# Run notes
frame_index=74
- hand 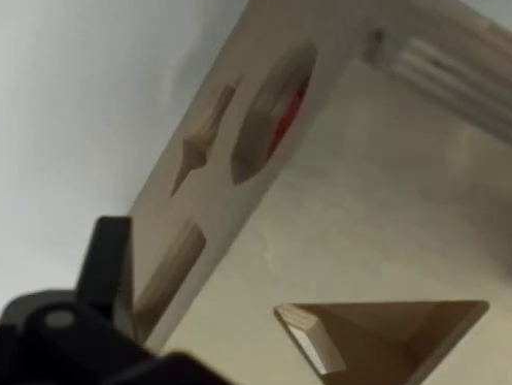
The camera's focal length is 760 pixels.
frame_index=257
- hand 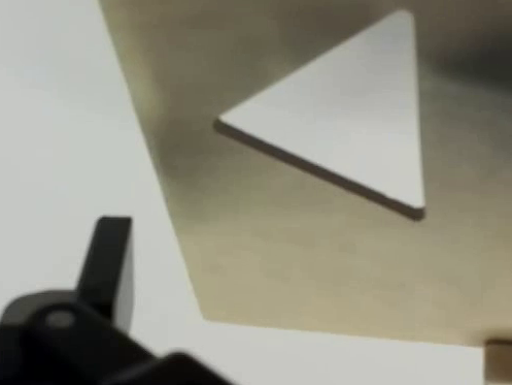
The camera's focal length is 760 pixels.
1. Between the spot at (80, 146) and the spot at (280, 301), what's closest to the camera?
the spot at (280, 301)
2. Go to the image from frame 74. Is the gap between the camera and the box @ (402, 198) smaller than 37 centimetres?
yep
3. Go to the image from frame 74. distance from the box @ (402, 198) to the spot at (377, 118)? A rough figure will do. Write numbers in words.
two centimetres
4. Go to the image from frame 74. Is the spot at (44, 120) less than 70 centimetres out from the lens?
yep
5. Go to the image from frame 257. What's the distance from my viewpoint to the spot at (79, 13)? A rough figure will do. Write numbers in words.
thirty centimetres
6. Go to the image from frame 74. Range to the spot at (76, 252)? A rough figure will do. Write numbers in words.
thirty-two centimetres
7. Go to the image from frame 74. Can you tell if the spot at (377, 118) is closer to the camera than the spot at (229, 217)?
yep
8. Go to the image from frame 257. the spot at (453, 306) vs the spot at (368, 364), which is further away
the spot at (368, 364)
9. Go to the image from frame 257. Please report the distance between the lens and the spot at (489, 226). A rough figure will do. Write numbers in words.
seventeen centimetres
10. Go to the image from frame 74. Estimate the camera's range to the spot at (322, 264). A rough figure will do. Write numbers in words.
eighteen centimetres
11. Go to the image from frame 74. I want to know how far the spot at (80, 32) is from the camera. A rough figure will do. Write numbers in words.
twenty-seven centimetres
